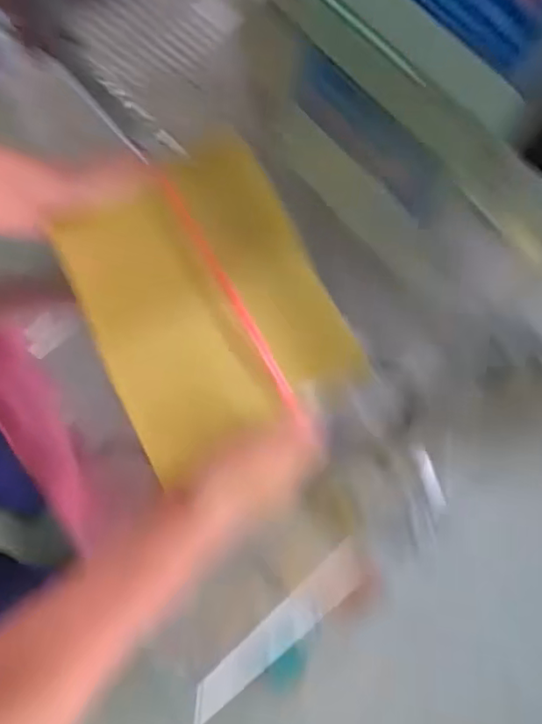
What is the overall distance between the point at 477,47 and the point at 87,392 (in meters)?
0.810

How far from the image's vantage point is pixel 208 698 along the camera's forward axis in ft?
1.496

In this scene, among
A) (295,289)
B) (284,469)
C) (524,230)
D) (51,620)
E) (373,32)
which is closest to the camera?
(51,620)

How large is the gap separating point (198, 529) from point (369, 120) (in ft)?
1.775

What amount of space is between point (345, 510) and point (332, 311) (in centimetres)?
16.4

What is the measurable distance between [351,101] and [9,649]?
655 millimetres

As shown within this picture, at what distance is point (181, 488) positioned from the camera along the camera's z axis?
38.4 cm

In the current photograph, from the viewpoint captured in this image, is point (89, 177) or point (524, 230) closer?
point (89, 177)

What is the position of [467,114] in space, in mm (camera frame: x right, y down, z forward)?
(197, -254, 602)

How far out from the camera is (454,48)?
0.546 meters

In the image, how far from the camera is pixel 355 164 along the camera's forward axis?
30.47 inches

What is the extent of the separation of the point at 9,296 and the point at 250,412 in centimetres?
37.1

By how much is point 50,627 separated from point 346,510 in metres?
0.242

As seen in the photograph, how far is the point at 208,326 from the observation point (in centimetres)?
40.4

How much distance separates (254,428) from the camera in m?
0.392

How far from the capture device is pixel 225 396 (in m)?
0.397

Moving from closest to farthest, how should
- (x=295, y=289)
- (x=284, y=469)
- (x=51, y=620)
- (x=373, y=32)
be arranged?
(x=51, y=620) → (x=284, y=469) → (x=295, y=289) → (x=373, y=32)

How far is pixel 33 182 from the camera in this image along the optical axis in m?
0.392

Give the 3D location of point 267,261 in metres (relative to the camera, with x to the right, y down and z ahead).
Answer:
(-0.004, -0.075, 0.431)

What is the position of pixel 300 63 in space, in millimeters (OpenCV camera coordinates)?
(35, -381, 725)

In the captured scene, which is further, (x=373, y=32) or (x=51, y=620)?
(x=373, y=32)

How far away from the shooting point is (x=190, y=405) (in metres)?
0.398

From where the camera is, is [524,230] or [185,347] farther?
[524,230]
